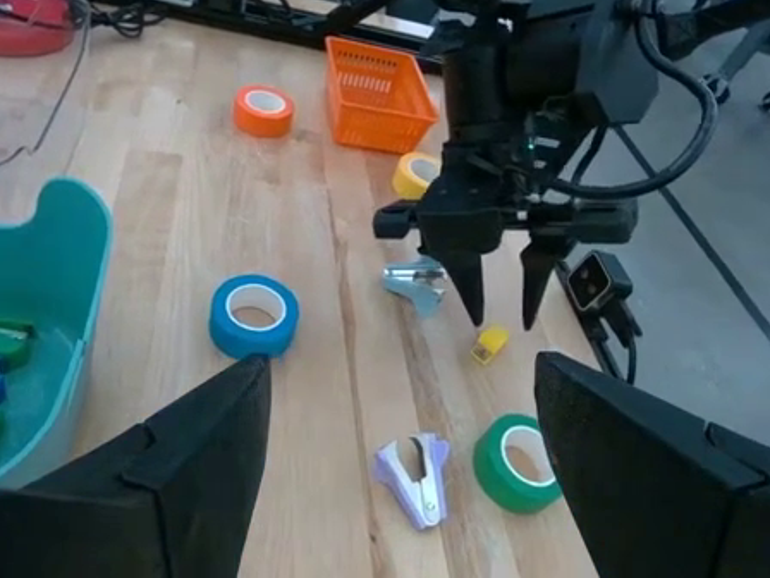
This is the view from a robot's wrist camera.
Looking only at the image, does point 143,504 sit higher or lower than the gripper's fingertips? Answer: lower
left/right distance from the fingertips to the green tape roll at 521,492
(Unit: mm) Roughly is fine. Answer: right: 98
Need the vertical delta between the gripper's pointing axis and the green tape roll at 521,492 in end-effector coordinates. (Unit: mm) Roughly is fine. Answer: down: 192
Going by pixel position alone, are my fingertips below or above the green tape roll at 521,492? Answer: above
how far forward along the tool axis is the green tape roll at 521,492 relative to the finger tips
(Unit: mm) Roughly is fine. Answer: 183
